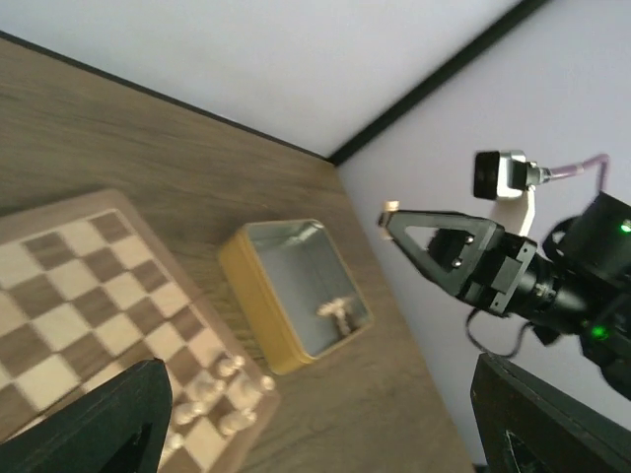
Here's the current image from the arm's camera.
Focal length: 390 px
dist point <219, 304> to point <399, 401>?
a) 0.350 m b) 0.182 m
a)
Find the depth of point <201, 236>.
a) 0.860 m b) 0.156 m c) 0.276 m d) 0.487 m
d)
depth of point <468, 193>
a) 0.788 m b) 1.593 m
a)
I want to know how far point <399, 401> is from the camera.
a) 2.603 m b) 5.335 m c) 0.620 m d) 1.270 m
c)
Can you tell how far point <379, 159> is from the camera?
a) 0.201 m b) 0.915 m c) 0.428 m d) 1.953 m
b)
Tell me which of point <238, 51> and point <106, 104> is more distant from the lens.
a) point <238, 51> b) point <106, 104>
a)
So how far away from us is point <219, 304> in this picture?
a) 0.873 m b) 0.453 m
b)
